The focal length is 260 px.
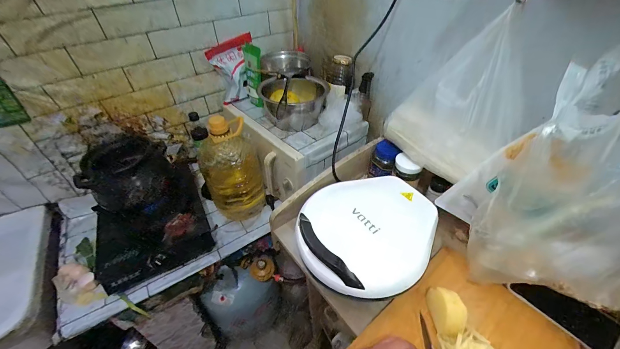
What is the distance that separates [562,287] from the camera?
0.432m

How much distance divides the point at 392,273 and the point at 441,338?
129 mm

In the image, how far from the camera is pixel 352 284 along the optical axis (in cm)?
46.1

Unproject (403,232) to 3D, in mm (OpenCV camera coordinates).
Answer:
(189, 116, 528)

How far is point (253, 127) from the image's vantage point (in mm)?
798

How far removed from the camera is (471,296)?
0.504 metres

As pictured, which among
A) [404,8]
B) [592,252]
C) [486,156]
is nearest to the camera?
[592,252]

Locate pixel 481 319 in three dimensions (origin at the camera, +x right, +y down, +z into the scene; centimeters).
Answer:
(31.4, 26.5, 47.9)

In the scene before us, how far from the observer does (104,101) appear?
2.482 feet

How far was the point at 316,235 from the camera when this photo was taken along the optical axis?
494 millimetres

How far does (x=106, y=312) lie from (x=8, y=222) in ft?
1.246

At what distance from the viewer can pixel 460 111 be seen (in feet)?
1.678

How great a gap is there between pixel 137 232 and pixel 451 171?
828 millimetres

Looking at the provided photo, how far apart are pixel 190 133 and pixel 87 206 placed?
39.4 centimetres

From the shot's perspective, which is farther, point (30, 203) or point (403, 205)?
point (30, 203)

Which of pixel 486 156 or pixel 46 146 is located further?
pixel 46 146

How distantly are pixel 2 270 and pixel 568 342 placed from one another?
4.464ft

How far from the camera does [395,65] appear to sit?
0.694 m

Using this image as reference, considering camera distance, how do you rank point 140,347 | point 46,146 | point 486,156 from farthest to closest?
point 140,347 → point 46,146 → point 486,156

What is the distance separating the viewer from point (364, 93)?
31.55 inches

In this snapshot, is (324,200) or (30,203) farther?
(30,203)

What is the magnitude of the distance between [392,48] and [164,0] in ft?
2.096

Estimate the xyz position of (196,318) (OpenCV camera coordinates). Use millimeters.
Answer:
(-413, 522, 953)
